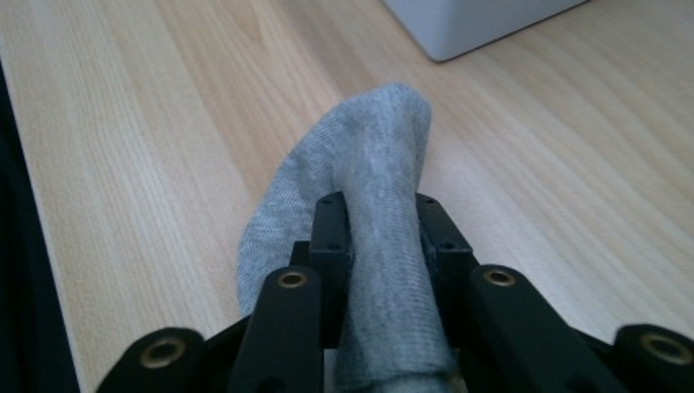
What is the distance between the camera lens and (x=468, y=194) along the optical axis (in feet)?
0.477

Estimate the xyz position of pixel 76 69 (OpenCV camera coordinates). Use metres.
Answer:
(-0.139, -0.065, 0.182)

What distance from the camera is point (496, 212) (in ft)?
0.465

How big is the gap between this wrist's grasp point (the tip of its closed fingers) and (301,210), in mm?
26

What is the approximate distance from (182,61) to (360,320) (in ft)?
0.552

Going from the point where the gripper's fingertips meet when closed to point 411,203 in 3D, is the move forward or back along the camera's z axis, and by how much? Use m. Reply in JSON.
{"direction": "back", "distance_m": 0.025}

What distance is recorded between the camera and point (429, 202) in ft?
0.324

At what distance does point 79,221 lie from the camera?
0.148 m

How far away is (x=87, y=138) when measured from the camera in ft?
0.539

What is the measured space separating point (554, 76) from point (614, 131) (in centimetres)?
3.7

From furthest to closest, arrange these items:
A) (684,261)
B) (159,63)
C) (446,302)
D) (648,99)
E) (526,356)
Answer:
1. (159,63)
2. (648,99)
3. (684,261)
4. (446,302)
5. (526,356)

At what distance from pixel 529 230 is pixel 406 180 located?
0.076 metres

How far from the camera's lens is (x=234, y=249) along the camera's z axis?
0.459ft

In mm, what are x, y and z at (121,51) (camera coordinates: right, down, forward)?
(-118, -76, 185)

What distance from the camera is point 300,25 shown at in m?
0.187

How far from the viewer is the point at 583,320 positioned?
125 millimetres

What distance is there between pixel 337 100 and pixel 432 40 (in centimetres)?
5.1

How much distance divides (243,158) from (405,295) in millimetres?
110

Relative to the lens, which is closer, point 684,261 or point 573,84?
point 684,261

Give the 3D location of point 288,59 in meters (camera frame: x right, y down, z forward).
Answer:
(-0.029, -0.068, 0.178)

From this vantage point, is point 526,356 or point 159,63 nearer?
point 526,356

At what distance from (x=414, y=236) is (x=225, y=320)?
7.9cm

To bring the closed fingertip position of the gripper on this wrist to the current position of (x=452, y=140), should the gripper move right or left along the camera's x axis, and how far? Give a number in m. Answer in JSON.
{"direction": "right", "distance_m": 0.038}

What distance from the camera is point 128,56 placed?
184 millimetres

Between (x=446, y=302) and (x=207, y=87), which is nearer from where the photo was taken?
(x=446, y=302)

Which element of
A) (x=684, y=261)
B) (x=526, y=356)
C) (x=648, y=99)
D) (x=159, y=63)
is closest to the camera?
(x=526, y=356)

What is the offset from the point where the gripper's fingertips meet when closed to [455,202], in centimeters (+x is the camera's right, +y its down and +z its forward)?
(3.6, -0.4, 3.2)
